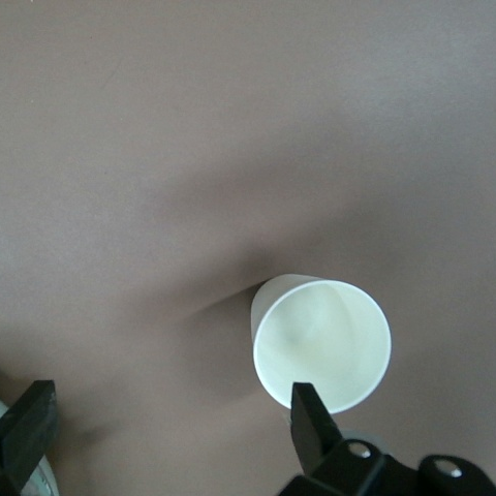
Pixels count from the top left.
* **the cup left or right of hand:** right
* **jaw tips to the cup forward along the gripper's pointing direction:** 12.8 cm
